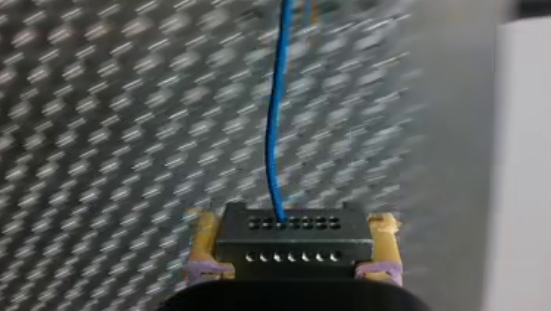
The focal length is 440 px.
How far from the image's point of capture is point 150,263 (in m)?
0.303

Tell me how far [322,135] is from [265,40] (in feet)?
0.207

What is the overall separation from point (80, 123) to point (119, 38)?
5.7 cm

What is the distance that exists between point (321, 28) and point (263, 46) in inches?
1.23

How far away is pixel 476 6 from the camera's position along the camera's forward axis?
0.224 metres

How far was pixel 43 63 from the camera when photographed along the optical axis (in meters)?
0.245

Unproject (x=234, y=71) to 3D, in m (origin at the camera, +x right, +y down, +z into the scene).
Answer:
(-0.022, -0.046, 0.243)

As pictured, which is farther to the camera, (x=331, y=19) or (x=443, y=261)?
(x=443, y=261)

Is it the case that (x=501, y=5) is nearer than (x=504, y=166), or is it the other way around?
(x=501, y=5)

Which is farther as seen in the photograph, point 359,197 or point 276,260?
point 359,197

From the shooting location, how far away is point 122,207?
0.284m

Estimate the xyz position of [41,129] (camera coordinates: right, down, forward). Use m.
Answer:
(-0.135, -0.015, 0.262)

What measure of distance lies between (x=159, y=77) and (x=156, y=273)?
140 millimetres

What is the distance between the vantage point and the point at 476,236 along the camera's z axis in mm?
282

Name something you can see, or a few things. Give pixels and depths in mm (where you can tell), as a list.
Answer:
- blue cable (274,125)
- black connector (291,250): 112 mm

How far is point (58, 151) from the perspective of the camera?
0.880 feet

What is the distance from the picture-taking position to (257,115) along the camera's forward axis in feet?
0.831

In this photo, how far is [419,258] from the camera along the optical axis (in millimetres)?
292
